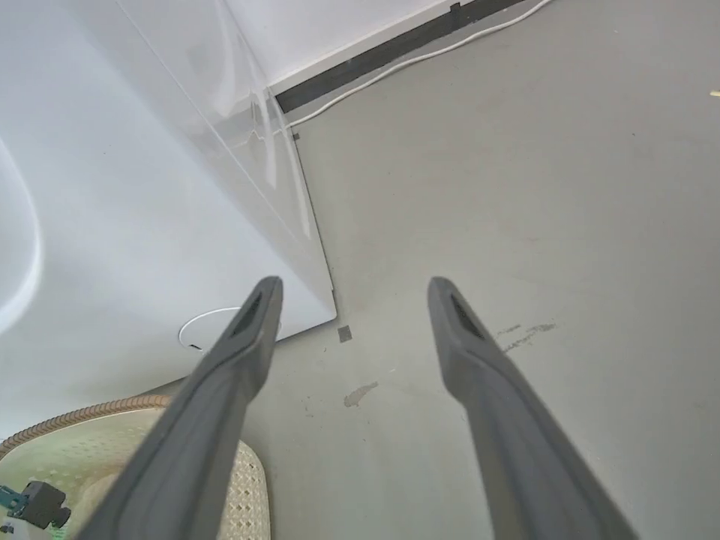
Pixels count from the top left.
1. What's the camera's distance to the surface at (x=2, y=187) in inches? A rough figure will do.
9 inches
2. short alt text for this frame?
Gripper over a grey floor beside a white appliance
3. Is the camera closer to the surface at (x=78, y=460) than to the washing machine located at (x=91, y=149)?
no
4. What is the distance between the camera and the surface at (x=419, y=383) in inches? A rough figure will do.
17 inches
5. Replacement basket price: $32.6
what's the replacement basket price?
$32.6
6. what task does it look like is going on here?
Unclear, the gripper is open and holding nothing
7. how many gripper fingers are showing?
Two
